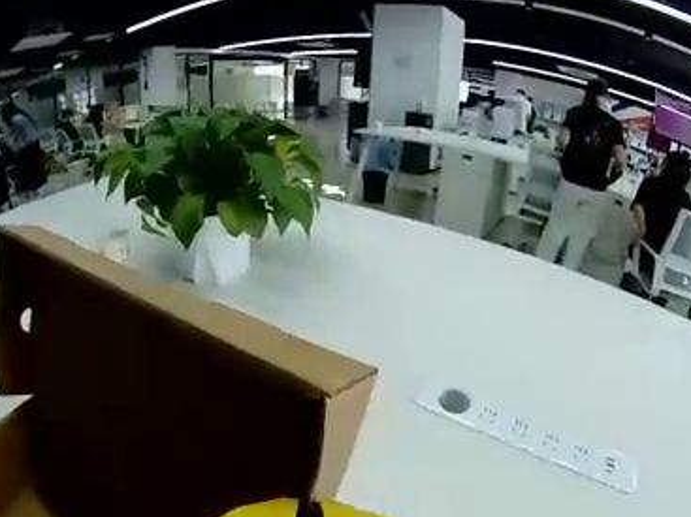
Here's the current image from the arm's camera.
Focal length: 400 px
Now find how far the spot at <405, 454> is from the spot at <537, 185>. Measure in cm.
275.7

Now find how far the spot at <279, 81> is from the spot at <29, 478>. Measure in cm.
652.8

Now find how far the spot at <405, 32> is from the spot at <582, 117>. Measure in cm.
346.1

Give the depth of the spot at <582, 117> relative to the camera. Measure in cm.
217.6

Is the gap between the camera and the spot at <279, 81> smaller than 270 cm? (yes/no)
no

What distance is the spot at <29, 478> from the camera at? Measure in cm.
24.6

